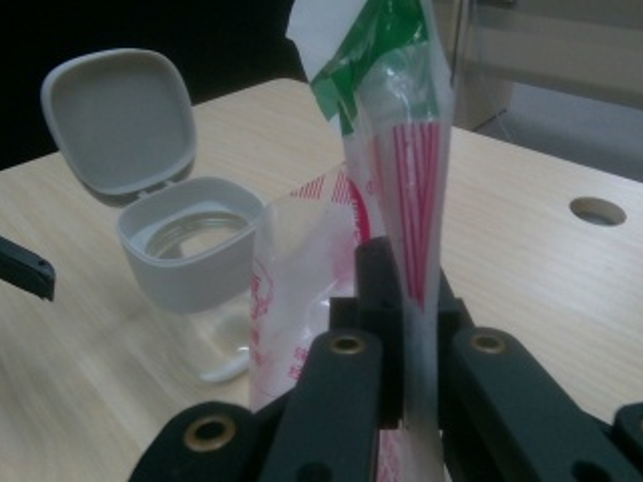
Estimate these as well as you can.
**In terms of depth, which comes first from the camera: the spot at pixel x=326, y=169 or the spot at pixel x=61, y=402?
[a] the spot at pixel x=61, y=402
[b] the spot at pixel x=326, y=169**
[a] the spot at pixel x=61, y=402

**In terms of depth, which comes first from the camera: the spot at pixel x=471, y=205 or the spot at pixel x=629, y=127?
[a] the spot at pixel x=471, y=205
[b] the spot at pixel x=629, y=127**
[a] the spot at pixel x=471, y=205

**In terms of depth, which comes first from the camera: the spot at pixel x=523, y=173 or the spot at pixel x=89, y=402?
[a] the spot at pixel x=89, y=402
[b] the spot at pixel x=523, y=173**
[a] the spot at pixel x=89, y=402

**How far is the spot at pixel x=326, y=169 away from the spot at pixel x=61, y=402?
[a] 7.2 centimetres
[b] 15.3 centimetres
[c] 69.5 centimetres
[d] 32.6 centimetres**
[d] 32.6 centimetres

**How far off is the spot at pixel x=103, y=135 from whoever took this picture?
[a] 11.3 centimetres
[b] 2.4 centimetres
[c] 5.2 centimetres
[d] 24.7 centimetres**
[d] 24.7 centimetres

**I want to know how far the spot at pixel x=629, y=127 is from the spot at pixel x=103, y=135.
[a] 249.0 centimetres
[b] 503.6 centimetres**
[a] 249.0 centimetres

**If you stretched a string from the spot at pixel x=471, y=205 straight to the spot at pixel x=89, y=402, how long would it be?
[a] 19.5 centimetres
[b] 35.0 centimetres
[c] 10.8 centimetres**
[b] 35.0 centimetres

